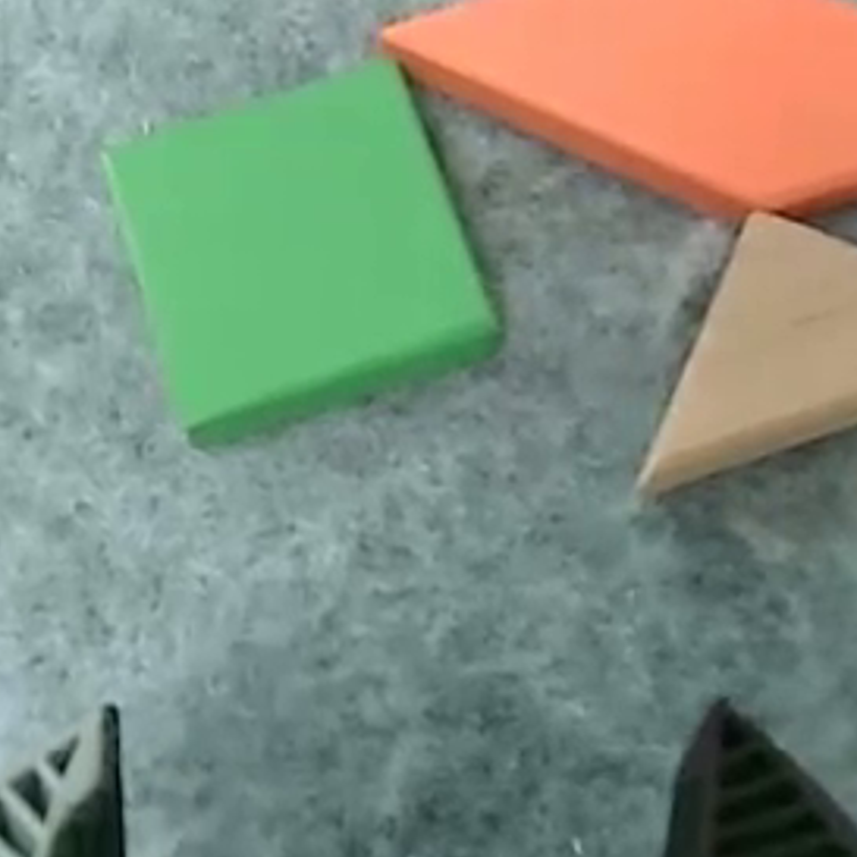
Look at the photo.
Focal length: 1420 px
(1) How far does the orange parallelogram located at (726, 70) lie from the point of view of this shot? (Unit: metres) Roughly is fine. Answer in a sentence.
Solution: The depth of the orange parallelogram located at (726, 70) is 0.15 metres.
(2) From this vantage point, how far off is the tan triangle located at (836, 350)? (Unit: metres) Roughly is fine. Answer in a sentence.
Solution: The tan triangle located at (836, 350) has a depth from the camera of 0.14 metres.
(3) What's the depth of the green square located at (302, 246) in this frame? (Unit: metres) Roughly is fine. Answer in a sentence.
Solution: Seen from the camera, the green square located at (302, 246) lies at a depth of 0.14 metres.
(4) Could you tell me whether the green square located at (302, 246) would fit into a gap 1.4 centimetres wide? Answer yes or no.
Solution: No.
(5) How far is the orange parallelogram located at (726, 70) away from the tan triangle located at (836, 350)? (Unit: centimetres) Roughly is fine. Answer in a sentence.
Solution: Measured point to point, the orange parallelogram located at (726, 70) and the tan triangle located at (836, 350) are 3 centimetres apart.
